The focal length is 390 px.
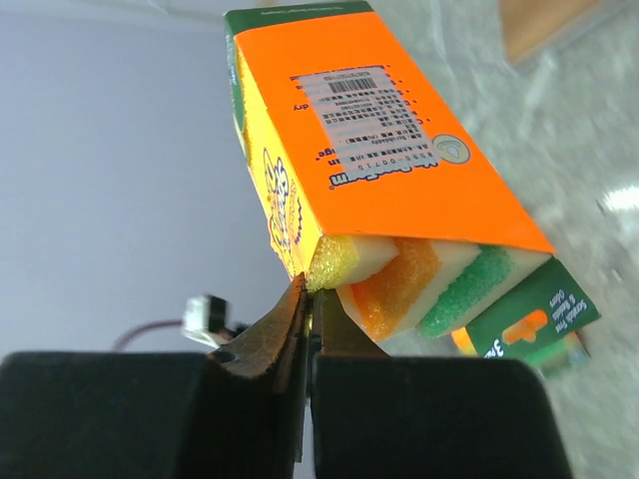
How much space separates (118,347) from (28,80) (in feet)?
1.56

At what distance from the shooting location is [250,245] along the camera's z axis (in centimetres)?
75.7

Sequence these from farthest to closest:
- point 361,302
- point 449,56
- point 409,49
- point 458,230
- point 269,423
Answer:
point 409,49
point 449,56
point 361,302
point 458,230
point 269,423

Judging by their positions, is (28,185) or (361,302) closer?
(361,302)

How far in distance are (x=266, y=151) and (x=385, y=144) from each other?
46 millimetres

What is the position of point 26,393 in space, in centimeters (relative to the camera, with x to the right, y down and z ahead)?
(-2.5, 1.3, 3.2)

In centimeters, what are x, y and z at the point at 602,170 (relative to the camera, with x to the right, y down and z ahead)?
(21.2, -5.2, 30.0)

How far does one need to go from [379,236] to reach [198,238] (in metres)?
0.66

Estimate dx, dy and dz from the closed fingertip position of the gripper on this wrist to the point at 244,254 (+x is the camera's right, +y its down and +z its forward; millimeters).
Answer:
(-154, 15, 603)

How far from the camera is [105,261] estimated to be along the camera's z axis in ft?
2.20

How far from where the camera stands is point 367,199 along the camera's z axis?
0.12 m

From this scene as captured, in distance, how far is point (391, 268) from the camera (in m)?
0.13

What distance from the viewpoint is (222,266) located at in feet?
2.42

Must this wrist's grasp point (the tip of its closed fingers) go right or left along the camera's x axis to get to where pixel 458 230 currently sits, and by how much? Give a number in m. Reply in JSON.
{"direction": "right", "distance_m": 0.044}

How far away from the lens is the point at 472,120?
43.4cm

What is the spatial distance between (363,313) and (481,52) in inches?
15.17

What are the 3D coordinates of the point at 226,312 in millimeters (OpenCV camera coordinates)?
(-115, 86, 446)

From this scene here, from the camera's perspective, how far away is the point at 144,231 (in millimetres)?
696

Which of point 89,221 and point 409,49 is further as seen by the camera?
point 89,221

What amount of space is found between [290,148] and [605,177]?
0.928ft

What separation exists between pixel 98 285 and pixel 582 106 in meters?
0.72

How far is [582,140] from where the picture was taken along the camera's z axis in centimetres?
31.4

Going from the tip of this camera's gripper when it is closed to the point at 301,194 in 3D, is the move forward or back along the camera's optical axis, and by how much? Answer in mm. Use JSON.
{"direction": "back", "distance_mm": 29}

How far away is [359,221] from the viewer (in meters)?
0.11

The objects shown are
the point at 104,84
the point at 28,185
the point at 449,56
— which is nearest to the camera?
the point at 449,56

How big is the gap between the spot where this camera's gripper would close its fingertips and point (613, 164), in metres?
0.27
